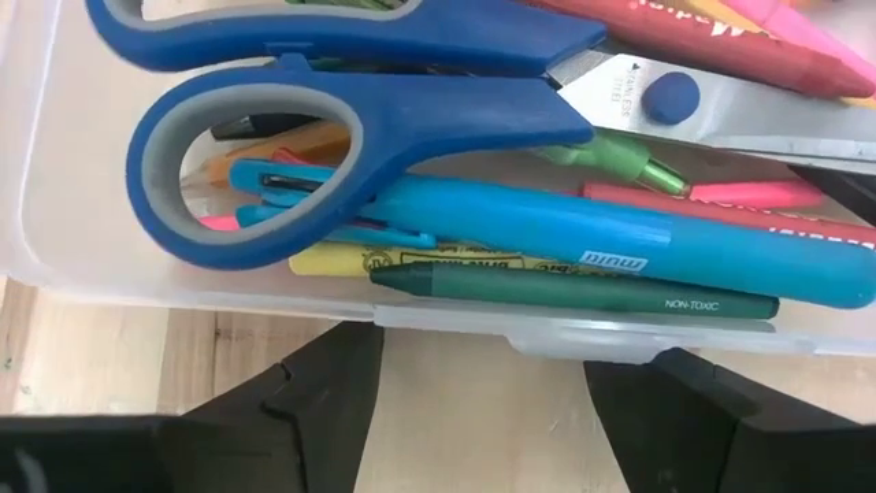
Which of the two, the blue-handled scissors near (370, 117) or the green crayon near (575, 291), is closer to the gripper's fingertips right now? The green crayon.
Is the direct distance between the blue pen near (575, 247) and the gripper's fingertips over 0.03 meters? Reply YES or NO. YES.
